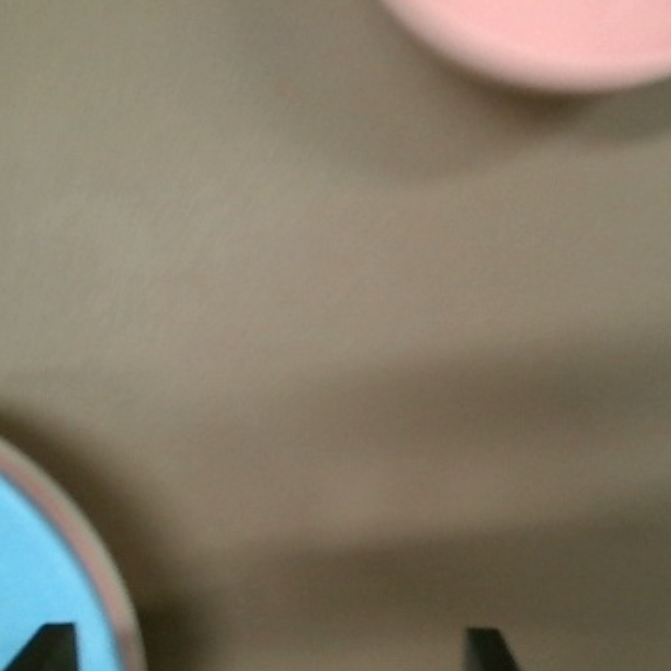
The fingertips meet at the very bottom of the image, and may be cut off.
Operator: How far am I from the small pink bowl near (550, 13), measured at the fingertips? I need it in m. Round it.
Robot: The gap is 0.20 m.
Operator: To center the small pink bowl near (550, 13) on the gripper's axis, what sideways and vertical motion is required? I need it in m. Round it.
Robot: Go 0.08 m right and 0.17 m up.
